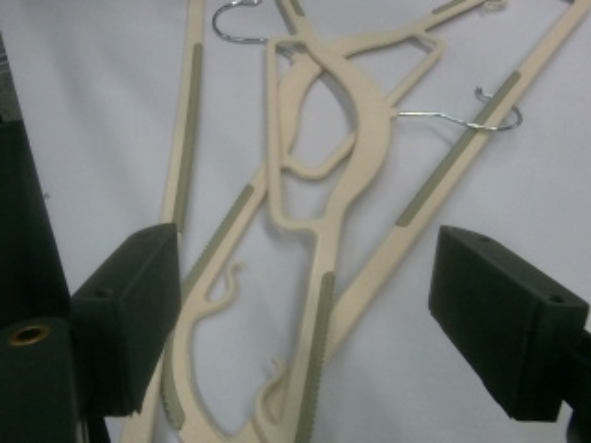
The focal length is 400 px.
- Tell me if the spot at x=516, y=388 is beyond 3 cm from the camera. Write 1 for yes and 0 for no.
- 1
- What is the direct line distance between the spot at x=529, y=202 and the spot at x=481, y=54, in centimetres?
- ~12.2 cm
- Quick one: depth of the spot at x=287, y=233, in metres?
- Approximately 0.205 m.
